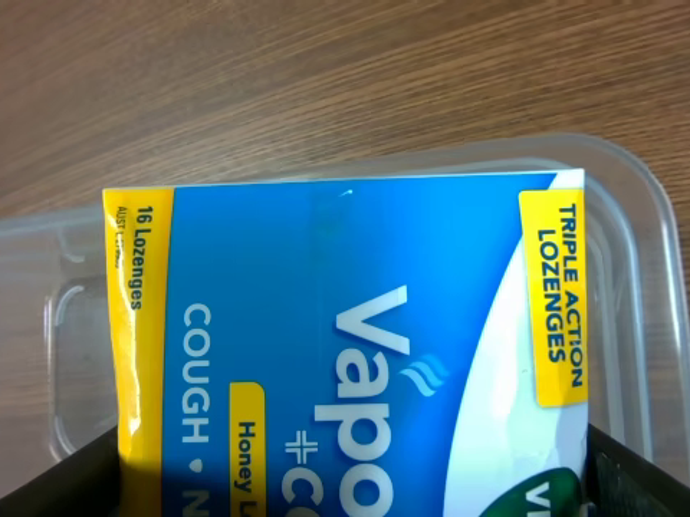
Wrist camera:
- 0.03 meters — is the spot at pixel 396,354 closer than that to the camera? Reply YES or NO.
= NO
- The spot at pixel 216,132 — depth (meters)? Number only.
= 0.246
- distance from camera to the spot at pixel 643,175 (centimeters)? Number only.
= 16.2
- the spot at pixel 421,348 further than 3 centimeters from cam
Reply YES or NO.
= YES
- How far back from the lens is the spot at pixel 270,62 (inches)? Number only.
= 9.2
